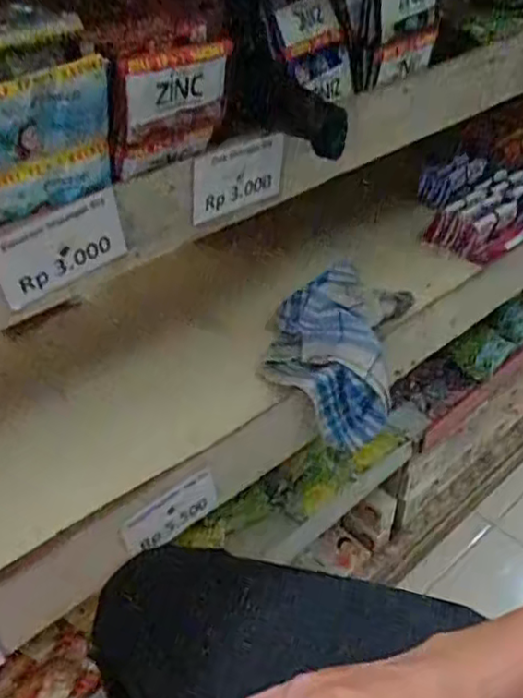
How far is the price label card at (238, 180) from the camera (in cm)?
55.2
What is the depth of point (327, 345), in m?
0.686
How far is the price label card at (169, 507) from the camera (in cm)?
61.0
